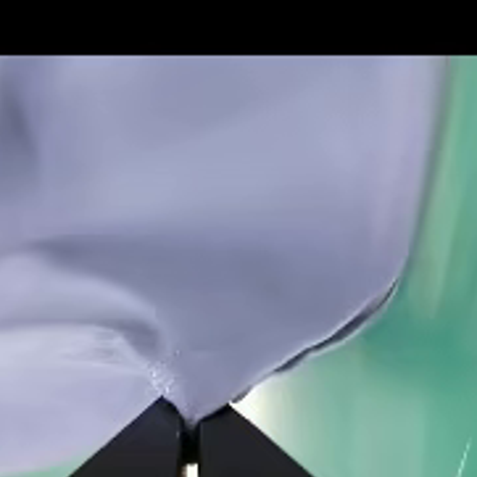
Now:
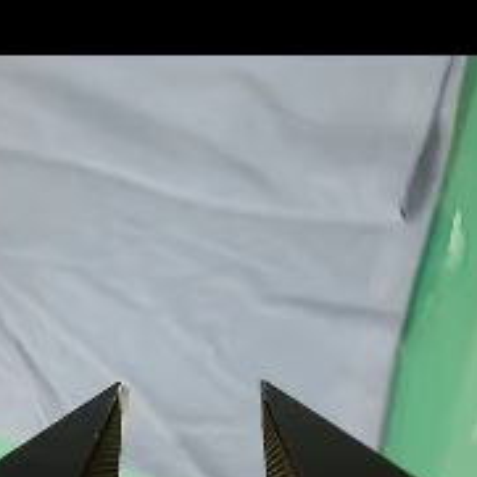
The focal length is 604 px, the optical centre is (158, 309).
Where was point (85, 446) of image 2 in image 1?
on the gripper
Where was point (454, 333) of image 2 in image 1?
out of view
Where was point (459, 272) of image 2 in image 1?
out of view
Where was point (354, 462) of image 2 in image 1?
on the gripper
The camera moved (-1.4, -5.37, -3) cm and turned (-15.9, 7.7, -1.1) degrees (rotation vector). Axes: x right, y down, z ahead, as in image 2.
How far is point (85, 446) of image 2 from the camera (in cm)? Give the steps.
Match in image 1: it moves with the camera, so can't triangulate
Estimated depth ≈ 12.7 cm
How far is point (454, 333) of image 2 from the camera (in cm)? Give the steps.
Match in image 1: out of view, so can't triangulate
Estimated depth ≈ 32.8 cm
